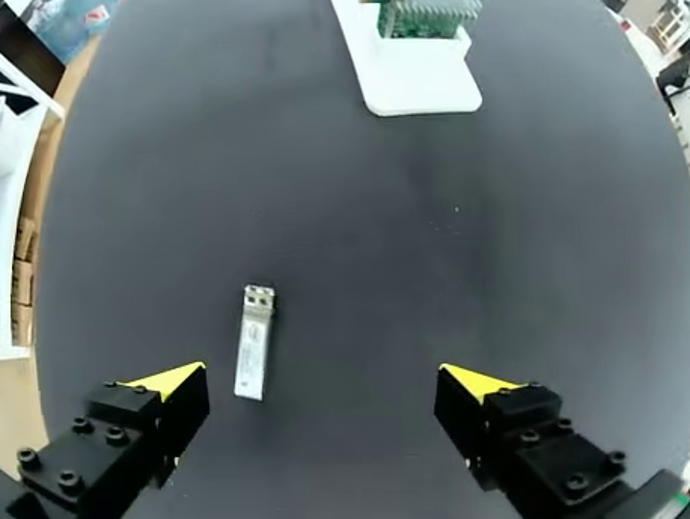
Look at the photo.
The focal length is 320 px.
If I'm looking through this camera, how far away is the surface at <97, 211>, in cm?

It's about 16 centimetres away.

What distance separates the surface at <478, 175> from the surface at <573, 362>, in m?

Close to 0.14 metres.

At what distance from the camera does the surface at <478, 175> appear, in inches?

Roughly 7 inches from the viewpoint.

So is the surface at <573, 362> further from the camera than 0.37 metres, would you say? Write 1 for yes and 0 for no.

0

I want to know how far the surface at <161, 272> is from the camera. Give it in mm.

Roughly 159 millimetres.

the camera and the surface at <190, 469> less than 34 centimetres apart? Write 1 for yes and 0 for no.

1

